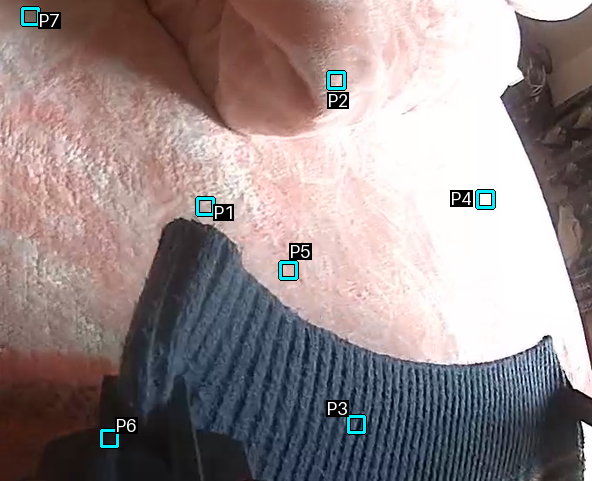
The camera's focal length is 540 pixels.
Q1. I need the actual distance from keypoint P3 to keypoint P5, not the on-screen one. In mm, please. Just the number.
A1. 122

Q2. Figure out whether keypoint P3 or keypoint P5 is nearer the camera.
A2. keypoint P3

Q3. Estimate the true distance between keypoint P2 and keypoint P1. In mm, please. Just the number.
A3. 101

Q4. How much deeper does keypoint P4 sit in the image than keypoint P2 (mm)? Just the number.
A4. 353

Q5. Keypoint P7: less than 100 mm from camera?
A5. no

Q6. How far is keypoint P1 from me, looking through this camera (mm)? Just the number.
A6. 277

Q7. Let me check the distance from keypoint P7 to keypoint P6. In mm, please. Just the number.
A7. 247

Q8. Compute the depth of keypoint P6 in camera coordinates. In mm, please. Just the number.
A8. 89

